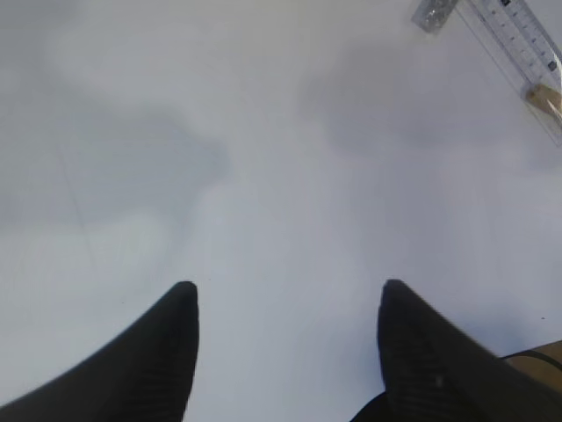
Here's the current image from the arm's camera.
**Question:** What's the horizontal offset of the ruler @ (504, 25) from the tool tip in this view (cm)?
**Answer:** Right 14.1 centimeters.

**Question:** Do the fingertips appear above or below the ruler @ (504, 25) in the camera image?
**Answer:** Below.

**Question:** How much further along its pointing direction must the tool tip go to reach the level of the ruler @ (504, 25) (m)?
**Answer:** 0.202 meters.

